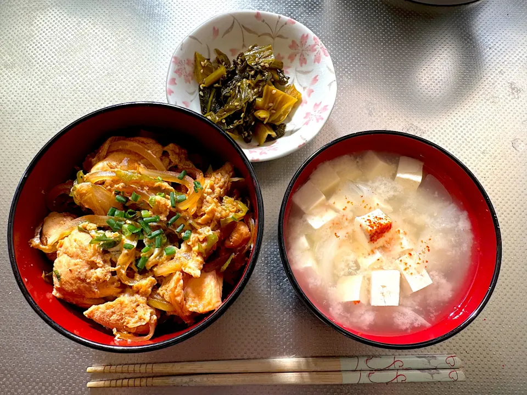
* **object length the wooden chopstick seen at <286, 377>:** 21.8 centimeters
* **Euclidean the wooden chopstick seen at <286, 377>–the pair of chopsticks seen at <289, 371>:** 0.4 centimeters
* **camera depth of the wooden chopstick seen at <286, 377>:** 31.3 centimeters
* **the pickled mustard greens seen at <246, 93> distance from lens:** 33.5 centimeters
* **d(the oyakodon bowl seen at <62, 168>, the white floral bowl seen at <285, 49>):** 16.2 centimeters
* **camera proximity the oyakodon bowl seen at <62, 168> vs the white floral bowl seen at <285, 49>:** the oyakodon bowl
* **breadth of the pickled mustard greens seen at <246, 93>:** 5.9 centimeters
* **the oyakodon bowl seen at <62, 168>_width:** 12.8 centimeters
